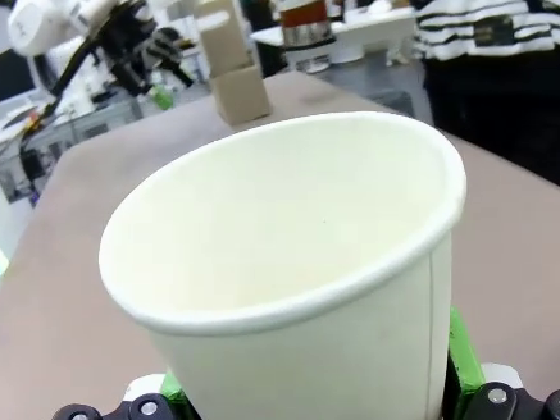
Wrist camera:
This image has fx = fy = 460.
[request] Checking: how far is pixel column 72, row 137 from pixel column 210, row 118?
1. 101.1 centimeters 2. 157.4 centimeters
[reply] 2
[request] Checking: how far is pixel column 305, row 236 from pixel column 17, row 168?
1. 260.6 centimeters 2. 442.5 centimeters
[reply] 1
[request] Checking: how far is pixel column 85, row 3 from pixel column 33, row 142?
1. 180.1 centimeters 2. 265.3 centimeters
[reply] 1
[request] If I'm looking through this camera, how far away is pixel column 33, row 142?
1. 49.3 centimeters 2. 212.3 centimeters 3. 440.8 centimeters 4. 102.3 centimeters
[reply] 2
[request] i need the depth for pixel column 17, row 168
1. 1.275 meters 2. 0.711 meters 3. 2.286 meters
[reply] 3
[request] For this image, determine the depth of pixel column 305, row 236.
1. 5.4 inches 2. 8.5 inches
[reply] 1
